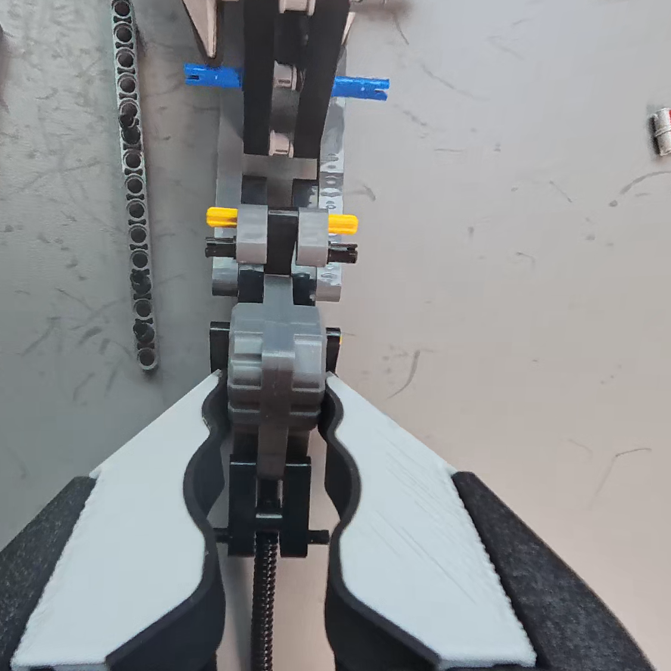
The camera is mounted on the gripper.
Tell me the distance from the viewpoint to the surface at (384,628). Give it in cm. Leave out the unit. 6.1
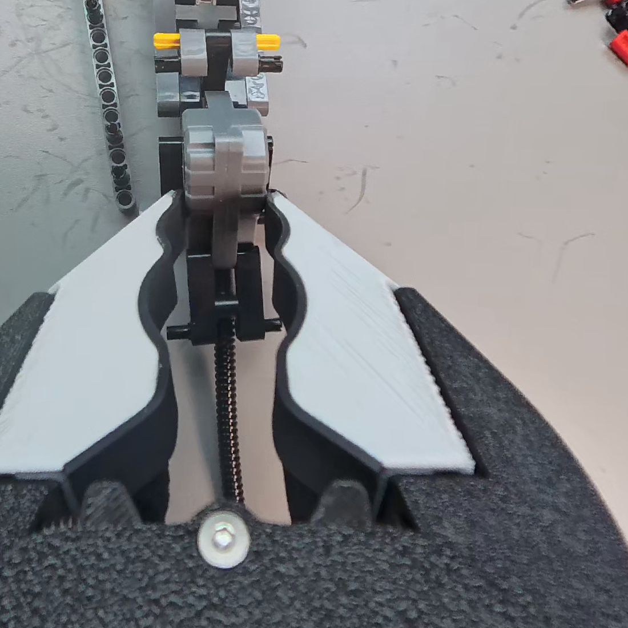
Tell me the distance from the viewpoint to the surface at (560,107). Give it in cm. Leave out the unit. 21.7
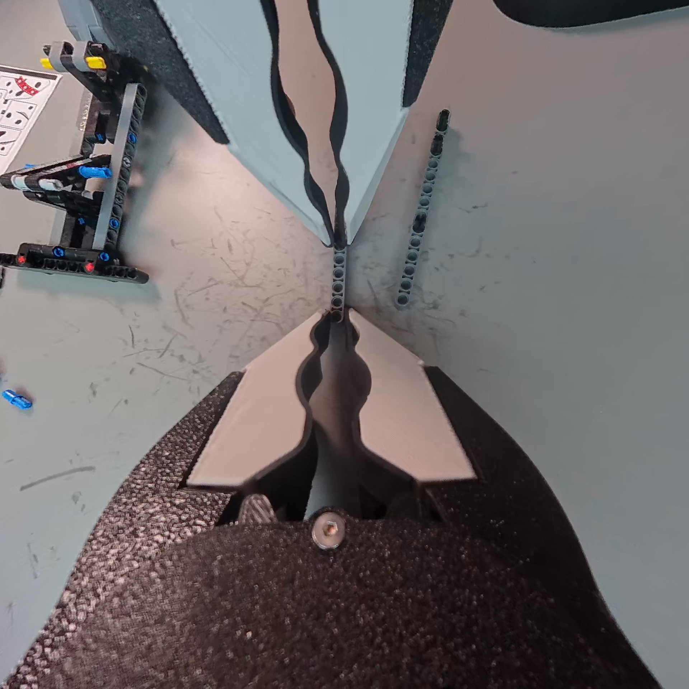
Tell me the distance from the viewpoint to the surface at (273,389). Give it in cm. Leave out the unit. 8.8
